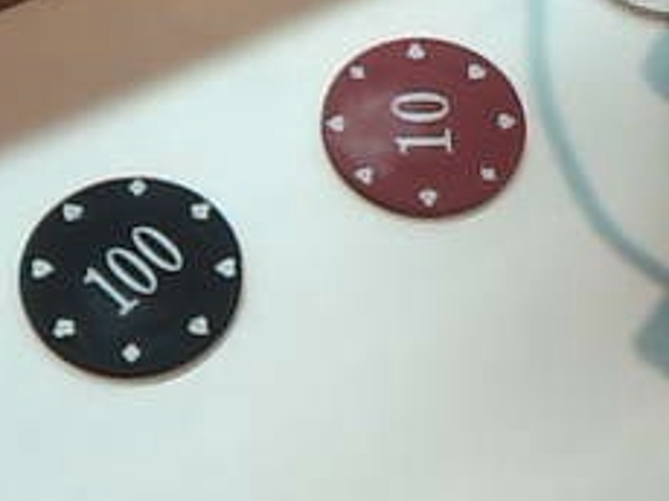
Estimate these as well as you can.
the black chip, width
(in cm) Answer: ~3.8 cm
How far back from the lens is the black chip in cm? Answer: ~23.0 cm
